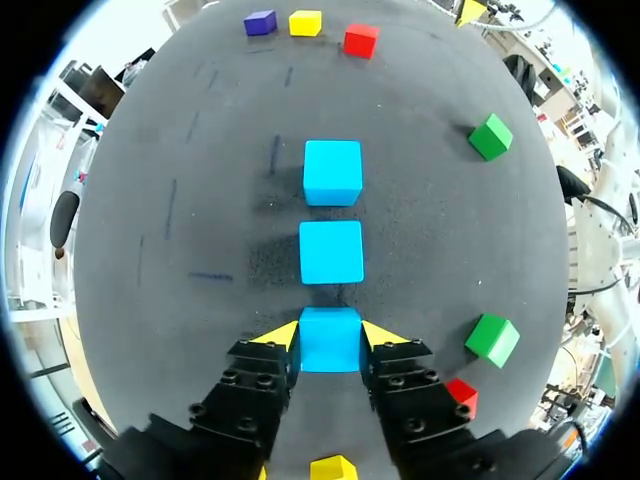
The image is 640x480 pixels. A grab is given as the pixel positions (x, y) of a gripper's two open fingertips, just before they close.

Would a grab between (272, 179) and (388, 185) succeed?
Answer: Yes

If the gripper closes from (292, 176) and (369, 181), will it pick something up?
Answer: Yes

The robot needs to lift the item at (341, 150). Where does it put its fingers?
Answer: [[290, 180], [371, 182]]

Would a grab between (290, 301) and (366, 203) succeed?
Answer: No

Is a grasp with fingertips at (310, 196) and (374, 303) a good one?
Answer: No

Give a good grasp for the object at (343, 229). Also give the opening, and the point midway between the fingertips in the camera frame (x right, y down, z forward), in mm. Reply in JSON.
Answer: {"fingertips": [[284, 255], [373, 253]], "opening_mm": 52, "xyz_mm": [0, 6, 121]}

